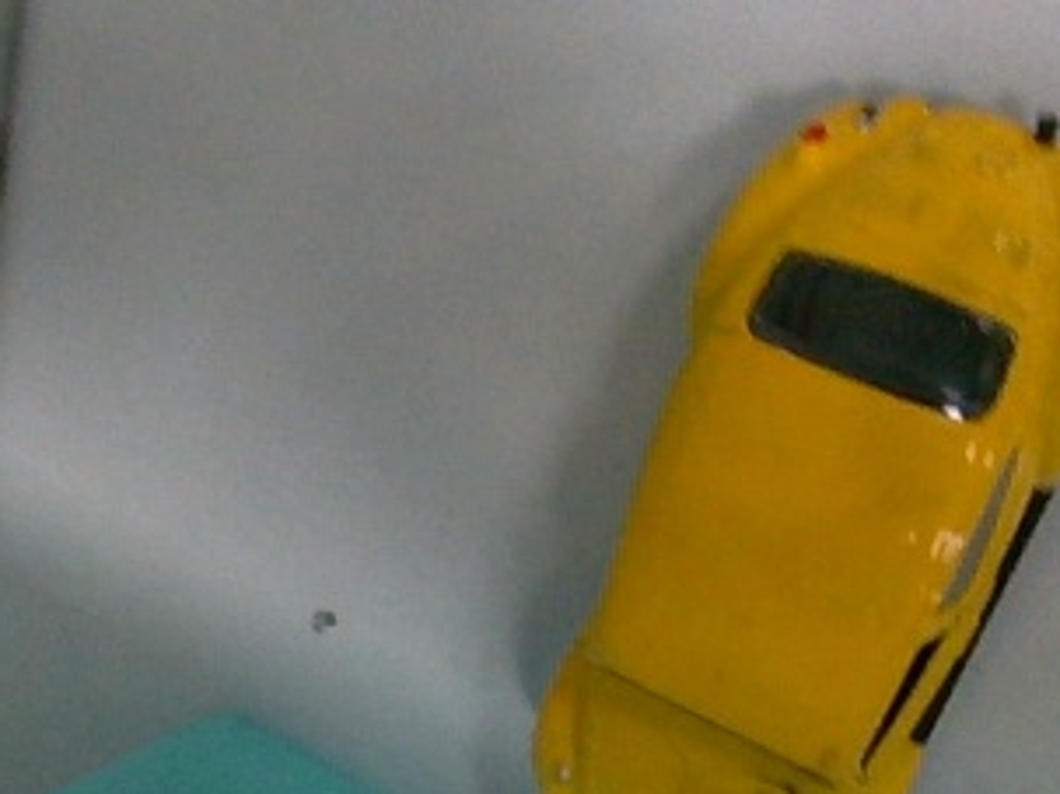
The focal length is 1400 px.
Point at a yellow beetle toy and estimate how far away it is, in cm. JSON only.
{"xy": [848, 505], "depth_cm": 14.4}
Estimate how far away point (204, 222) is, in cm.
21.7
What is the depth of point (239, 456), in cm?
22.6
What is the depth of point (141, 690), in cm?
25.1
